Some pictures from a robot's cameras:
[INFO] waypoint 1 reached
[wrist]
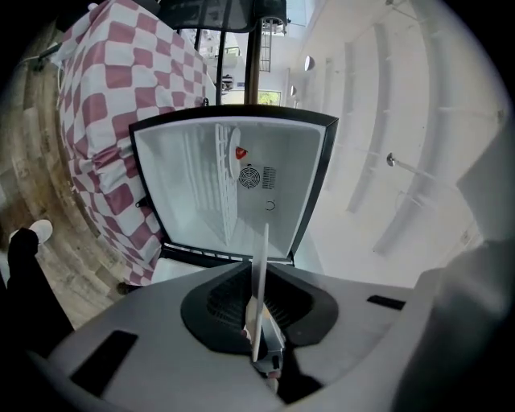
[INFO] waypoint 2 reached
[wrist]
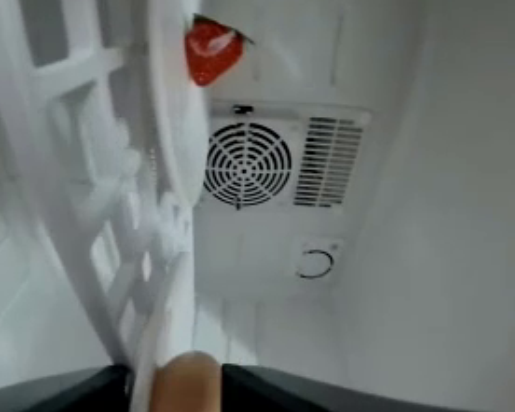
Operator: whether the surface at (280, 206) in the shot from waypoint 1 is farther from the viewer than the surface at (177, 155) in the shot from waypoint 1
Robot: yep
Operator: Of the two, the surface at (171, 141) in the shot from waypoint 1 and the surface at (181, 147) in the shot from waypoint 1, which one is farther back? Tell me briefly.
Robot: The farther one is the surface at (181, 147) in the shot from waypoint 1.
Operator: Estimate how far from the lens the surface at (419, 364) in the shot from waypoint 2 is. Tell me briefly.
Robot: I'd estimate 18.2 cm.
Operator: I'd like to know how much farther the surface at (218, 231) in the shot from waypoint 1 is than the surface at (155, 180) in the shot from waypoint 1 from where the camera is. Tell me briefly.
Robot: It's 15.4 cm deeper.
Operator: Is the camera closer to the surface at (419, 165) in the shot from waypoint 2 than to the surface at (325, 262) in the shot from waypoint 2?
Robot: yep
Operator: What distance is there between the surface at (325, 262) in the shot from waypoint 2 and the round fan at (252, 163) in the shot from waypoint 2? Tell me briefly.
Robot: They're about 14.9 cm apart.
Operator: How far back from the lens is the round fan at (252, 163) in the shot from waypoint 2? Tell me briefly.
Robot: That's 23.2 cm.
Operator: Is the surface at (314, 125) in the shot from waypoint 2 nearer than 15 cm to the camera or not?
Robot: nope
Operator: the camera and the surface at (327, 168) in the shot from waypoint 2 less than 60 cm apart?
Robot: yep
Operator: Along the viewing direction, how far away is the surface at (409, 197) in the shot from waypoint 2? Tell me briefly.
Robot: I'd estimate 22.2 cm.
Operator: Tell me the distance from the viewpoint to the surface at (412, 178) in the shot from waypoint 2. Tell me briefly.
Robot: I'd estimate 21.8 cm.
